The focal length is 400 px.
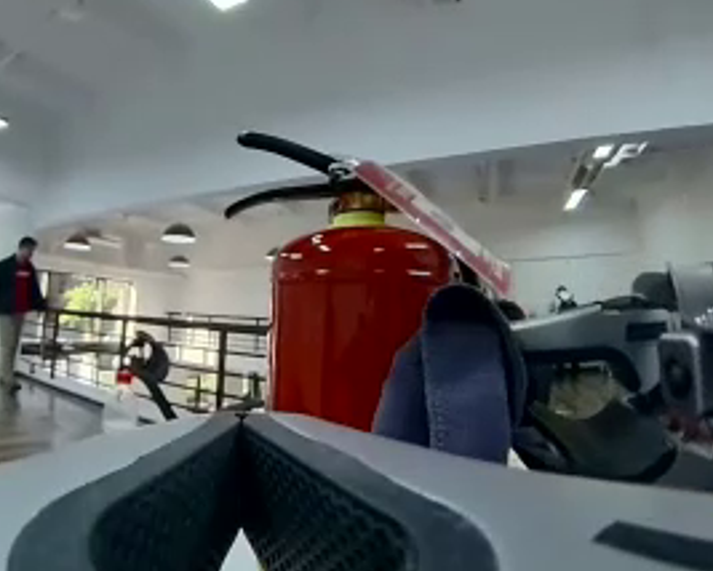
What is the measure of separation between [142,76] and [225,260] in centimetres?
267.1

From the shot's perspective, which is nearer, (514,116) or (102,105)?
(514,116)

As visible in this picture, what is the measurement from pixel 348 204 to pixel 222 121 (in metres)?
3.69

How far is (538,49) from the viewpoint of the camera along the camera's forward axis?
274.7 cm

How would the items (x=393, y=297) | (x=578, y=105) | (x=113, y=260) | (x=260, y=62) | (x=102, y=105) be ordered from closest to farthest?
(x=393, y=297)
(x=578, y=105)
(x=260, y=62)
(x=102, y=105)
(x=113, y=260)

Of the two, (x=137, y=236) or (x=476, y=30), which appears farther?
(x=137, y=236)

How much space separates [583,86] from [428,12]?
1330mm

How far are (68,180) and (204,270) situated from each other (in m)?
2.26

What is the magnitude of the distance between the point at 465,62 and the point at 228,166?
2212 millimetres

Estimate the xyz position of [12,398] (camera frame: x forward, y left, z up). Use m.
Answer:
(3.253, 3.490, -1.376)

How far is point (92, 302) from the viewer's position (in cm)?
480.7

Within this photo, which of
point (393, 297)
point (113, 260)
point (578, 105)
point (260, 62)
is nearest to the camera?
point (393, 297)

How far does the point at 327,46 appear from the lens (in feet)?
10.38

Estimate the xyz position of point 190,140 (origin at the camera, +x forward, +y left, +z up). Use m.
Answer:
(3.556, 1.589, 1.432)

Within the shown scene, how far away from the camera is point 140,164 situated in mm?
3764

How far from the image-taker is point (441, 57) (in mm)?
2931

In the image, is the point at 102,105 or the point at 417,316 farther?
the point at 102,105

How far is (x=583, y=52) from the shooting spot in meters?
2.67

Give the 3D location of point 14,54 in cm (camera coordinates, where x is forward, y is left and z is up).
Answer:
(268.4, 337.0, 232.0)

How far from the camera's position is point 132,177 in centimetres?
380.5

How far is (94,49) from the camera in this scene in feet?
10.25

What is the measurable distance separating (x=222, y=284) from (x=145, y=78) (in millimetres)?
2894

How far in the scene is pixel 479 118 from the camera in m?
2.91
